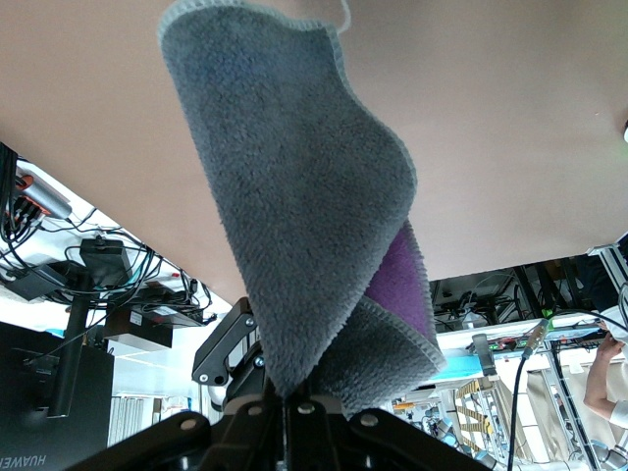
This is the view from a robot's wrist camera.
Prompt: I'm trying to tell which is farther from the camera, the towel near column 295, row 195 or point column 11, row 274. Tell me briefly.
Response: That would be point column 11, row 274.

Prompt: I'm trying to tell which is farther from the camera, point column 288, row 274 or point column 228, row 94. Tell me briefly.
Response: That would be point column 228, row 94.

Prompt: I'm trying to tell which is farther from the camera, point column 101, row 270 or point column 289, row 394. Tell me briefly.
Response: That would be point column 101, row 270.

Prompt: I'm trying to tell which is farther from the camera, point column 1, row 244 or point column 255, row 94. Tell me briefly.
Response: That would be point column 1, row 244.

